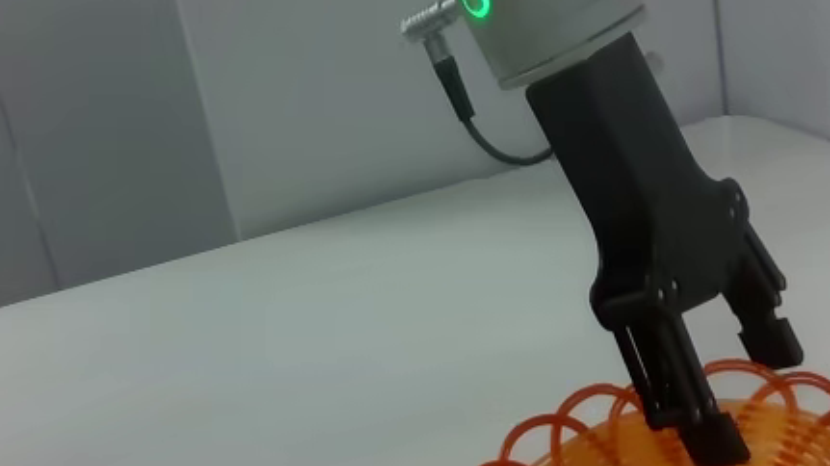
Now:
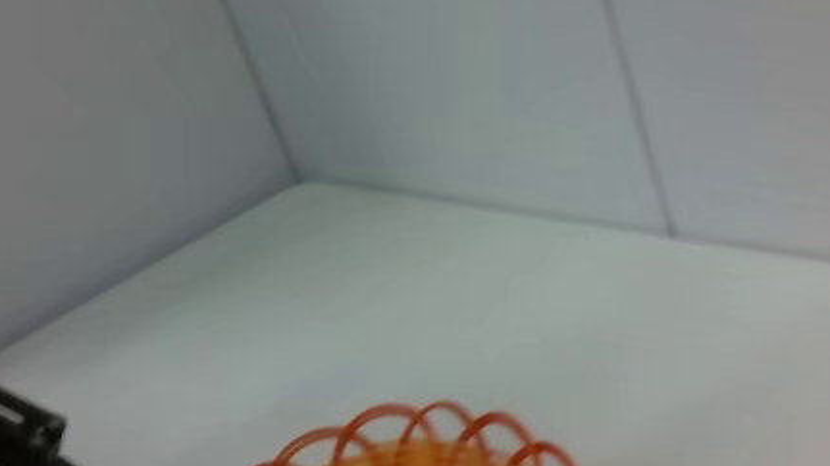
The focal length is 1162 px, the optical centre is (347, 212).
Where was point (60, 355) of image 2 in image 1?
[470, 214]
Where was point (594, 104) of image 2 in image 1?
out of view
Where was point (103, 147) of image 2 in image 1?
hidden
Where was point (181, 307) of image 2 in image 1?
hidden
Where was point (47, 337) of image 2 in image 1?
[457, 196]
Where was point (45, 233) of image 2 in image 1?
[477, 101]
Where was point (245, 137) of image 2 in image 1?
[688, 56]
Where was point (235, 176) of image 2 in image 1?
[667, 91]
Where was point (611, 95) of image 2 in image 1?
out of view
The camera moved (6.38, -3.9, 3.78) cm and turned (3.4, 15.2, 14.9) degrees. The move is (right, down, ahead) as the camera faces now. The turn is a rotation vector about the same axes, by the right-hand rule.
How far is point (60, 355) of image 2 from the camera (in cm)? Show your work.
Same point in image 1: (470, 214)
Lens distortion: small
With the camera's turn undone = (470, 214) rotated by (-3.4, -15.2, -14.9) degrees = (168, 291)
Parallax in x = 168 - 60 = 108 px
Pixels from centre = 168 - 347 = -179 px
Depth = (focal length * move right - pixels from centre * move ahead) / parallax = (1162 * 6.38 - (-179) * 3.78) / 108 = (7413.56 - (-676.62)) / 108 = 8090.18 / 108 = 74.9 cm
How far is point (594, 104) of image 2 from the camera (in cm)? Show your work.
Same point in image 1: out of view, so can't triangulate
Depth by eye ≈ 58.5 cm
